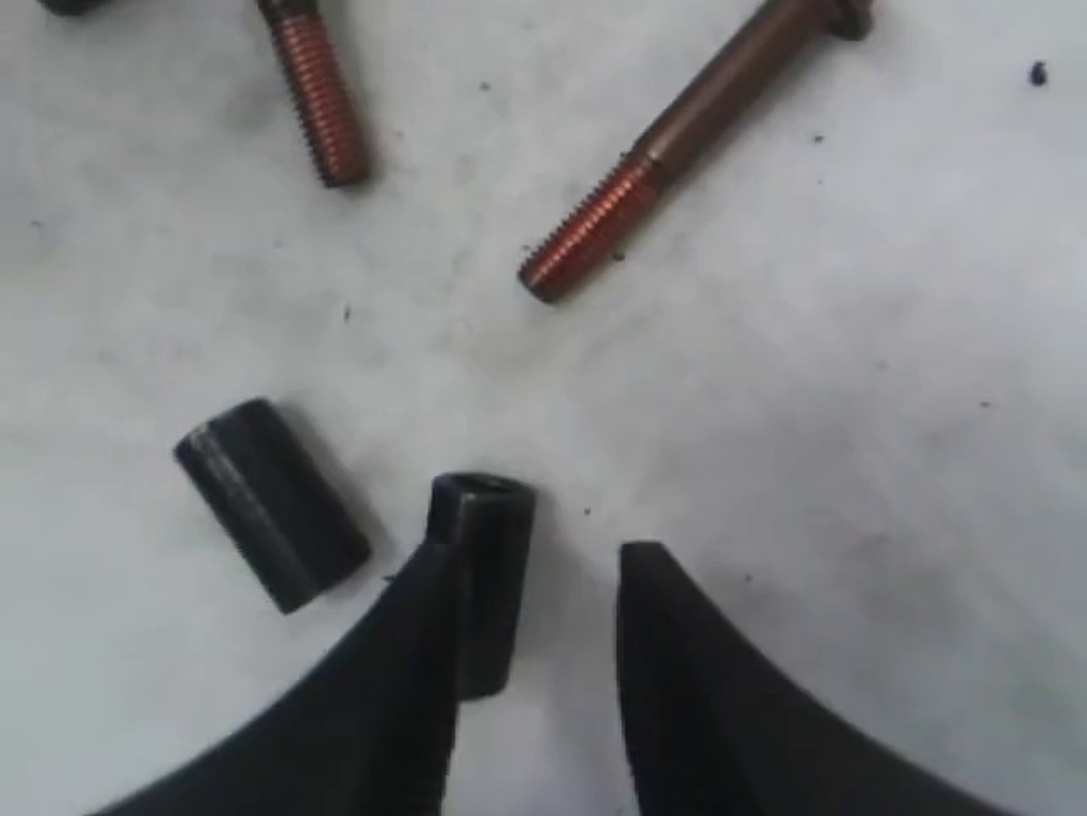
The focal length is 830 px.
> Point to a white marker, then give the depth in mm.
I don't see a white marker.
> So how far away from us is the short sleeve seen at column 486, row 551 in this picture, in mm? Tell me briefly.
136 millimeters from the camera.
